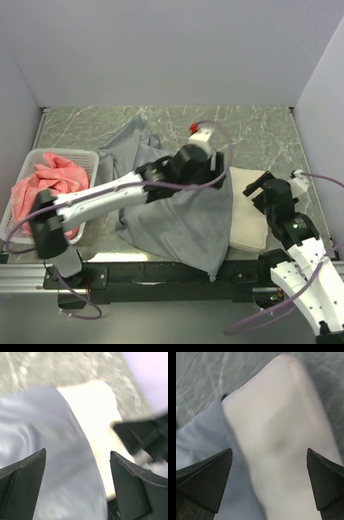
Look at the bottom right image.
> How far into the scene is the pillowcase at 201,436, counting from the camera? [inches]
11.0 in
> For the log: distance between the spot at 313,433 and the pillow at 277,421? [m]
0.051 m
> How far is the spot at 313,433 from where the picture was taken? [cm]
16.9 cm
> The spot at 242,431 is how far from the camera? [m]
0.221 m
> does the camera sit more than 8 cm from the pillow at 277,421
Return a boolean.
true
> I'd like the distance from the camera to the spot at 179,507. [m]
0.074 m
